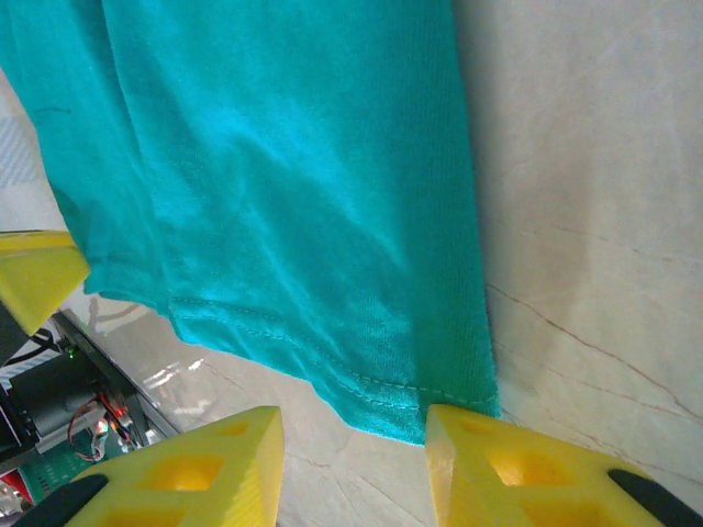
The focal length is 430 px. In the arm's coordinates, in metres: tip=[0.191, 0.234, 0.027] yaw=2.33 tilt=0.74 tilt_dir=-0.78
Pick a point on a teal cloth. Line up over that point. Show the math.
Teal cloth: at (257, 161)
Where the gripper would land: (393, 391)
Offset right in the picture ~ -0.044 m
Offset up in the picture ~ 0.048 m
Picture right, in the arm's axes = (cos(yaw), sin(yaw)) = (cos(2.33), sin(2.33)) = (-0.688, 0.725)
Picture up, in the arm's axes = (-sin(yaw), cos(yaw)) = (-0.725, -0.688)
Move = offset right * picture right + offset up * picture up = -0.044 * (-0.688, 0.725) + 0.048 * (-0.725, -0.688) = (-0.005, -0.065) m
Target = tip + move = (0.191, 0.234) + (-0.005, -0.065) = (0.186, 0.169) m
Length of the move = sqrt((-0.005)**2 + (-0.065)**2) = 0.065 m
Lined up before moving (within 0.02 m)? 0.065 >= 0.02, so no
